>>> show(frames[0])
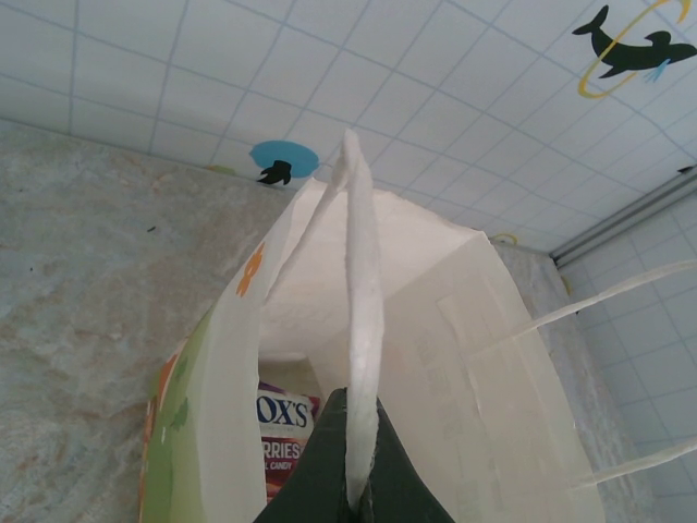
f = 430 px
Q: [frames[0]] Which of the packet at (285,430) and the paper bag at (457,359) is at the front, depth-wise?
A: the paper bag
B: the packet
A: A
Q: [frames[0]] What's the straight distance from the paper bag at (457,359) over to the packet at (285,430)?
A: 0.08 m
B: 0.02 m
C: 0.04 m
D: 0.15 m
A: D
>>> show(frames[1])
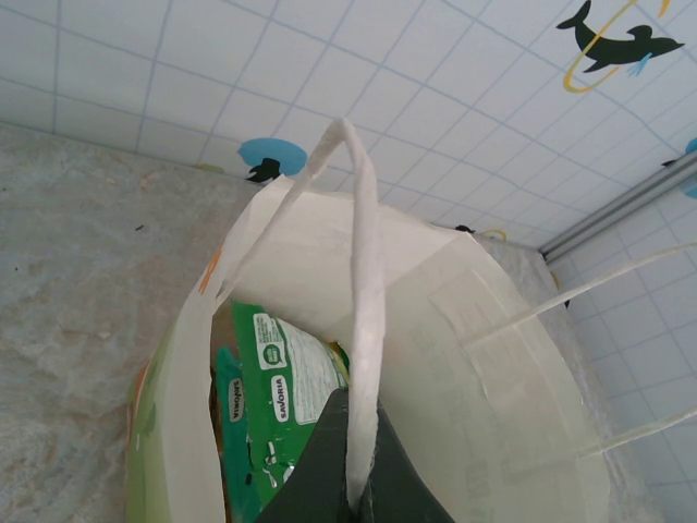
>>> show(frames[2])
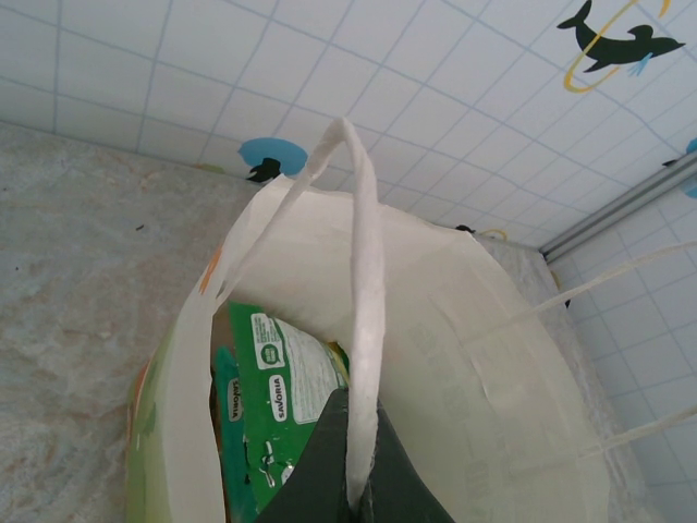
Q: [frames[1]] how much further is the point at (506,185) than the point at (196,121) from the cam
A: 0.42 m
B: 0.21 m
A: B
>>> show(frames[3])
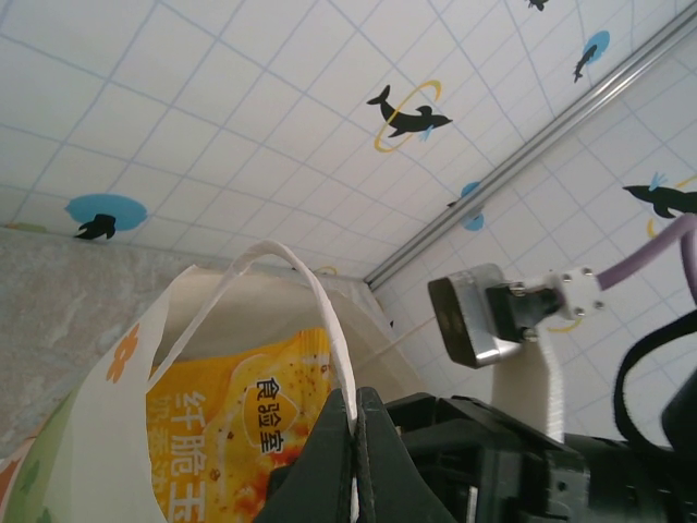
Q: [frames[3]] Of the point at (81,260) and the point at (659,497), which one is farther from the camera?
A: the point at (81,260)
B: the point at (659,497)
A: A
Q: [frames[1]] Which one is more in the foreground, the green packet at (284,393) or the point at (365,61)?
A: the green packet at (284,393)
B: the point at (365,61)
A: A
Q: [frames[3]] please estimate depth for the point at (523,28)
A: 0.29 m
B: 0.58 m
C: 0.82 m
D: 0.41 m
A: B
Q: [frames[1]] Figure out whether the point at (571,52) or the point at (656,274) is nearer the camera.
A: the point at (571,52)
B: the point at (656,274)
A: A
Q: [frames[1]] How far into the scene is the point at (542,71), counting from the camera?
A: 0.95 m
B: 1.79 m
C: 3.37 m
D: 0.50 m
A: D
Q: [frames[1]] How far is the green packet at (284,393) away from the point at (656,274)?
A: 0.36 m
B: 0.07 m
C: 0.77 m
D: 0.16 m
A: C
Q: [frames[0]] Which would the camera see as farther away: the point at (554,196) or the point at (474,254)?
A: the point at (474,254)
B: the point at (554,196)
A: B
